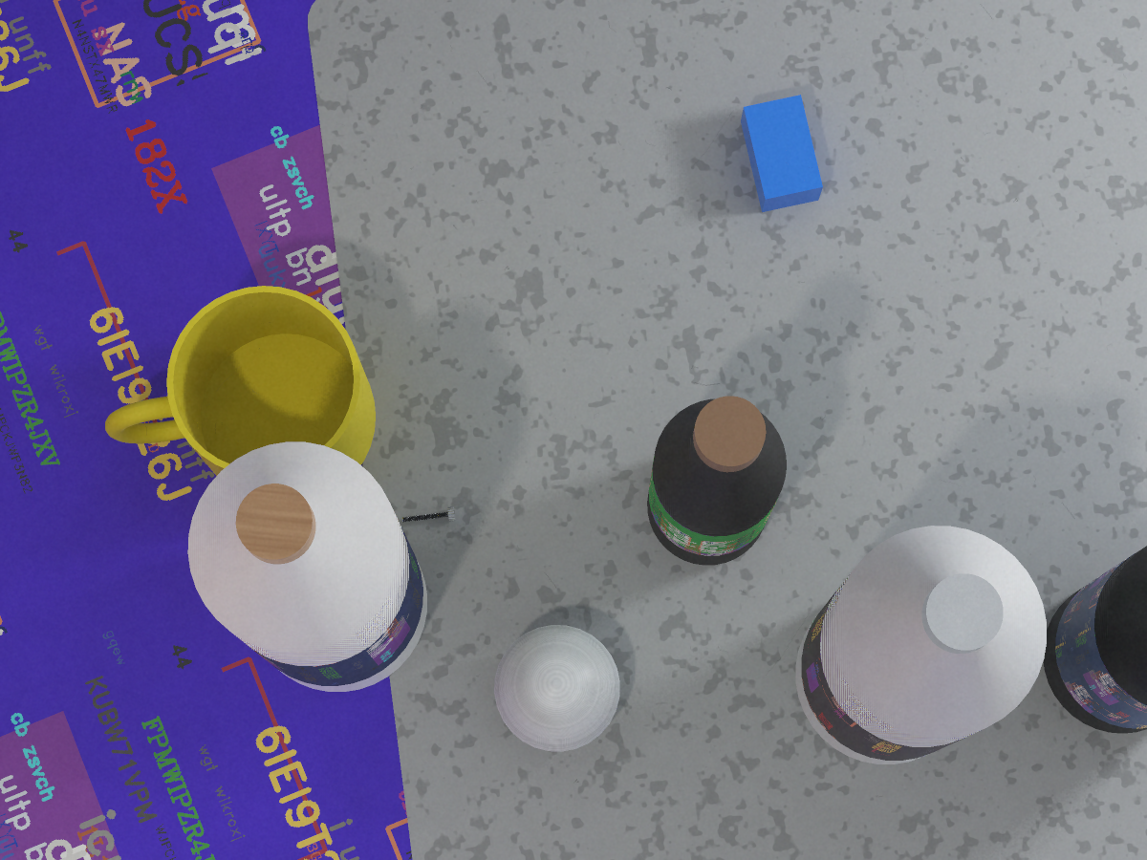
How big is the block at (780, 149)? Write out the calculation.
Physical size ~ 5.3 cm
Edge pixels: (769, 101), (793, 205)
Apparent size = sqrt((793 - 769)**2 + (205 - 101)**2) = 107 px
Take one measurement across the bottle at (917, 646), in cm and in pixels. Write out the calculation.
Physical size ~ 8.6 cm
Edge pixels: (842, 584), (1003, 718)
Apparent size = sqrt((1003 - 842)**2 + (718 - 584)**2) = 209 px
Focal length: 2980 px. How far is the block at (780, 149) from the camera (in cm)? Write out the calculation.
Distance = focal length * physical size / apparent size = 2980 * 5.3 / 107 = 147.6 cm
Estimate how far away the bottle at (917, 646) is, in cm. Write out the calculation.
Distance = focal length * physical size / apparent size = 2980 * 8.6 / 209 = 122.6 cm
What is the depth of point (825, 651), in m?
1.286
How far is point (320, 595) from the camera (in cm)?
120.9
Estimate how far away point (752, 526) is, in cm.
136.2
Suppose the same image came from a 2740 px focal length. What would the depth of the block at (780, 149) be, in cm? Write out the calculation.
Distance = focal length * physical size / apparent size = 2740 * 5.3 / 107 = 135.7 cm
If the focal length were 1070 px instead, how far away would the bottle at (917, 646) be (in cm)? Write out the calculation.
Distance = focal length * physical size / apparent size = 1070 * 8.6 / 209 = 44.0 cm
